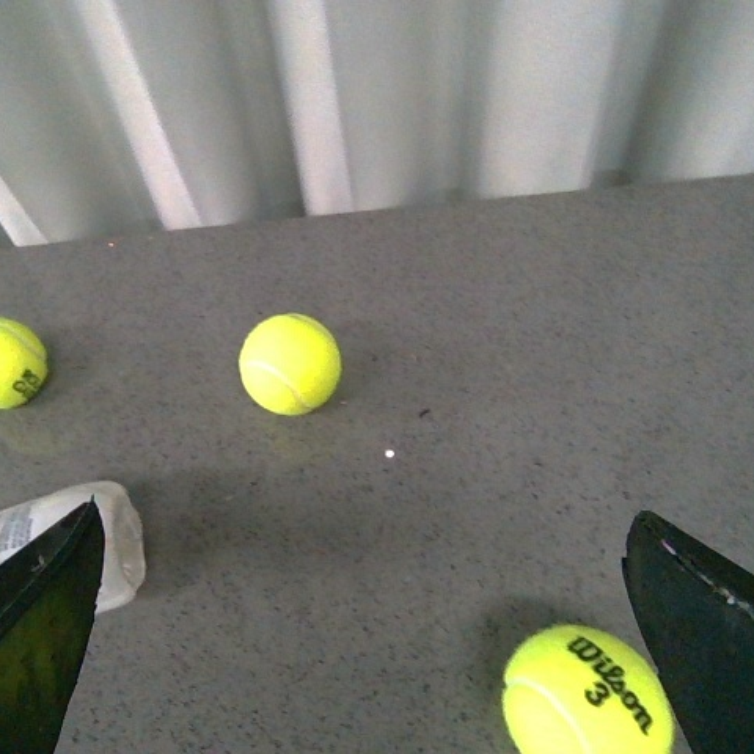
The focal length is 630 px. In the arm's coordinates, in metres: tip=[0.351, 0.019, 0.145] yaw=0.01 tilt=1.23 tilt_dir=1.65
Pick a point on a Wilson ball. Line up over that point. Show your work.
Wilson ball: at (583, 695)
Where the gripper would land: below the image
Error right in the image ≈ 0.074 m
Error up in the image ≈ 0.020 m
Image right, in the arm's axes = (cos(yaw), sin(yaw)) = (cos(0.01), sin(0.01)) = (1.000, 0.010)
Image up, in the arm's axes = (-sin(yaw), cos(yaw)) = (-0.010, 1.000)
Move = error right · image right + error up · image up = 0.074 · (1.000, 0.010) + 0.020 · (-0.010, 1.000) = (0.074, 0.021) m
Target = tip + move = (0.351, 0.019) + (0.074, 0.021) = (0.425, 0.040) m
Length of the move = √(0.074² + 0.021²) = 0.077 m
Lined up to begin with (within 0.02 m)? 0.077 ≥ 0.02, so no
